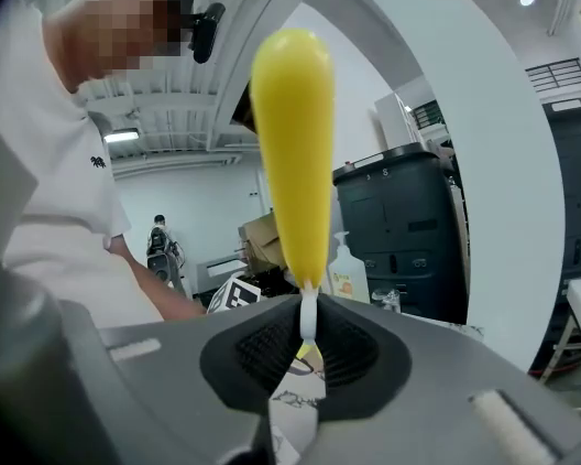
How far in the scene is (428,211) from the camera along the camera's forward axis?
1.679 ft

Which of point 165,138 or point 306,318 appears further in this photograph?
point 165,138

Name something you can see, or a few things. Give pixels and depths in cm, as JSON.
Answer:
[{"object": "yellow handle", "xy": [292, 149], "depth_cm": 7.0}]

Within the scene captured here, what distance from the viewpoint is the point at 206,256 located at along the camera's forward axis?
3.281 meters

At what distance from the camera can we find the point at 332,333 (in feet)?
0.286

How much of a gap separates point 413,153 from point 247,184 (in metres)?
3.640

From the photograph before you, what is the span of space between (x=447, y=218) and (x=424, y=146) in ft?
0.989

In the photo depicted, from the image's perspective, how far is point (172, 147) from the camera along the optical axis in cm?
274.1

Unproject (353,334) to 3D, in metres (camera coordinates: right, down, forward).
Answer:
(0.029, 0.050, 0.071)

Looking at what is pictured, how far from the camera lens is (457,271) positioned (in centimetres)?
49.2

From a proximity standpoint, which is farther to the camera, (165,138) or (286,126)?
(165,138)

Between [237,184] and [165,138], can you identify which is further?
[237,184]

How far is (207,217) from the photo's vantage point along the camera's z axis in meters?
3.317

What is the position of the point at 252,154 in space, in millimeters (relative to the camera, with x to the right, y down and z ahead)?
(-948, -1842, 3742)

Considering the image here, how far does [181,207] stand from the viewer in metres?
3.097

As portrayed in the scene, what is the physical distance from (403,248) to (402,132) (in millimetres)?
1439

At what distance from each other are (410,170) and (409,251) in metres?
0.340

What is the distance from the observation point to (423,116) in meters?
3.689
